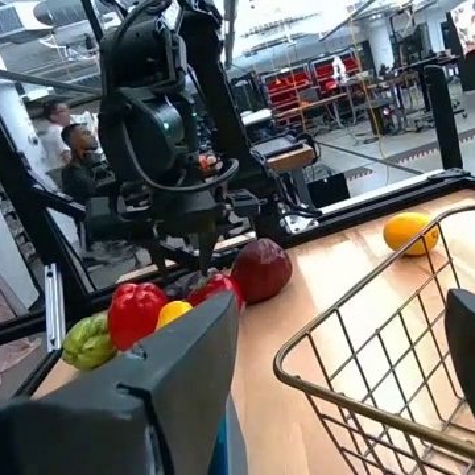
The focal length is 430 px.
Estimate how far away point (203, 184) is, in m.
0.426
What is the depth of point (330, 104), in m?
4.766
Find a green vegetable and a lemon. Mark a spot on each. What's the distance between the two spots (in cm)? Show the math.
Green vegetable: pixel (89, 350), depth ≈ 52.2 cm
Lemon: pixel (405, 223), depth ≈ 57.3 cm
Gap in the image plane ≈ 43.0 cm
Depth gap = 57.3 - 52.2 = 5.1 cm
Straight-line distance = √(gap in the image plane² + depth gap²) = √(43.0² + 5.1²) = 43.3 cm
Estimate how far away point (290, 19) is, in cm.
447.2
